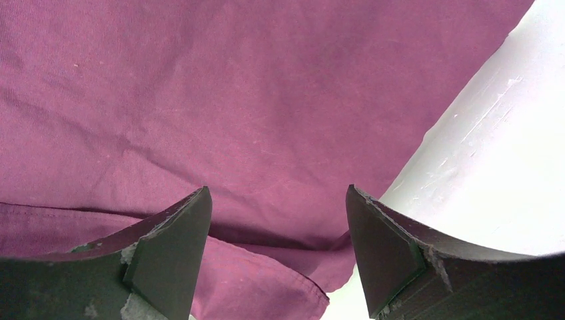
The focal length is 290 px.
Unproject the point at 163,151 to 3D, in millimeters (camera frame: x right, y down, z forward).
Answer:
(-89, -7, 219)

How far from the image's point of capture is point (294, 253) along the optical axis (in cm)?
27.7

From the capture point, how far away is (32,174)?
201mm

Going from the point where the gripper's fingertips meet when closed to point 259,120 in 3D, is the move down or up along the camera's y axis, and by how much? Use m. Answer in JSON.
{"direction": "up", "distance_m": 0.049}

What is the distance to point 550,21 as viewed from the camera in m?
0.27

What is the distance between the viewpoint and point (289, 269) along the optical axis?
10.05 inches

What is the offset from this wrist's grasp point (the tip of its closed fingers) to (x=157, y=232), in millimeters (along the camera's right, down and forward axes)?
(-36, 5, -63)

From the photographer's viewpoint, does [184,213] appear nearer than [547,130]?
Yes

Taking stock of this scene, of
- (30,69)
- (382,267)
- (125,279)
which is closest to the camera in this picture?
(125,279)

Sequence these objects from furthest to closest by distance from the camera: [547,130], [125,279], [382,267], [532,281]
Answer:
[547,130]
[382,267]
[125,279]
[532,281]

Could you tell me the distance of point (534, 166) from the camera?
0.24 meters

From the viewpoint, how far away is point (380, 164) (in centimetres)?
28.3

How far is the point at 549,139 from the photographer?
237 mm

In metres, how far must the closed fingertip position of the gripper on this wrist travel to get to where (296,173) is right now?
0.11

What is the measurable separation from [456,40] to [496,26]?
0.04 m

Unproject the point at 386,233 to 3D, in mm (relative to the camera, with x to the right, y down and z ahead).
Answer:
(34, 23, 93)

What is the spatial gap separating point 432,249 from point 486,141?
26.8 centimetres

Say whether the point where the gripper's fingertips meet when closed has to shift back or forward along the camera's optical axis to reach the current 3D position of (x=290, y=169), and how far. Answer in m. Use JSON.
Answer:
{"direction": "forward", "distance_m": 0.107}

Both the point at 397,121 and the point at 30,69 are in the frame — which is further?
the point at 397,121

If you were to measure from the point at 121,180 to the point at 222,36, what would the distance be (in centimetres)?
13.1

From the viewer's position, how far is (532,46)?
10.88 inches

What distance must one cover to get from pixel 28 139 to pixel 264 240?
20.1 cm

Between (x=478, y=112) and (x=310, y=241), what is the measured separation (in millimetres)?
220

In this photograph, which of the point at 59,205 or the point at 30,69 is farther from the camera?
the point at 59,205

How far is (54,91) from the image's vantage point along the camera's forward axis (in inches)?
7.21

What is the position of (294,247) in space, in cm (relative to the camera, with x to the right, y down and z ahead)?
(1.3, 8.9, 29.5)

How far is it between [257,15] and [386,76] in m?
0.12
